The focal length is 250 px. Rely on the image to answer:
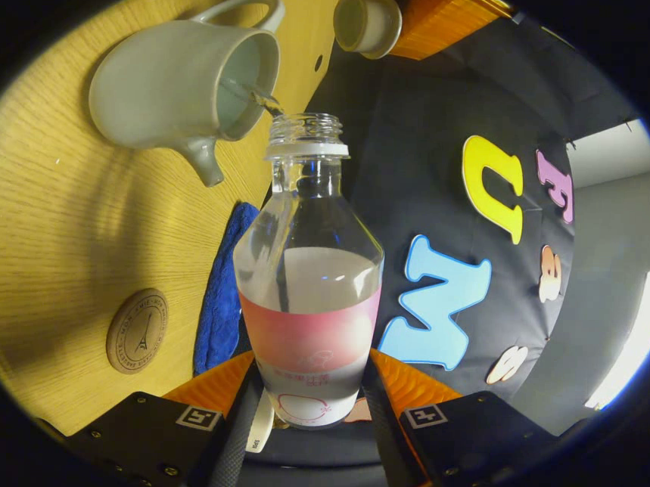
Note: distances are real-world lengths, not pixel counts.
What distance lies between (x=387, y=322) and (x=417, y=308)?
82 mm

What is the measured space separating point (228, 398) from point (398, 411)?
70mm

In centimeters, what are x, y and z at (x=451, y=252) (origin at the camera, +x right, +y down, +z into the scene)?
(31.7, 2.3, 54.8)

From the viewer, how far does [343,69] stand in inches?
19.20

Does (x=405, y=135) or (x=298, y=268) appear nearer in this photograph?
(x=298, y=268)

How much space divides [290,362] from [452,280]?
0.569m

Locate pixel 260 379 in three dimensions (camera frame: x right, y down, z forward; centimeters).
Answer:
(-3.4, 8.5, 10.9)

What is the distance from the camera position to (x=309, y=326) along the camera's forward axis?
0.075 metres

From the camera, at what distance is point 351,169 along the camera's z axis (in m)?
0.549

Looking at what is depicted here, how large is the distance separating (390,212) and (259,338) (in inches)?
19.85

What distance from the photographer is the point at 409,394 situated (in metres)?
0.080

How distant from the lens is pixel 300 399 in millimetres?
94

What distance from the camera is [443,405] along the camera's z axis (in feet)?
0.203

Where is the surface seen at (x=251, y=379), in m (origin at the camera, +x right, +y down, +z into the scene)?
(-0.034, 0.075, 0.096)

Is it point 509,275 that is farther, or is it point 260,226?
point 509,275

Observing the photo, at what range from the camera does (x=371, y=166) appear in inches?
21.82

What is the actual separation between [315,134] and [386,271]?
0.481m

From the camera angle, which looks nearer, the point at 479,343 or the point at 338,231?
the point at 338,231

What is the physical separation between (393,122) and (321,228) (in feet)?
2.067

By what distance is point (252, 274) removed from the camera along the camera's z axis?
78mm

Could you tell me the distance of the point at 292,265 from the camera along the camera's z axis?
7.4 centimetres
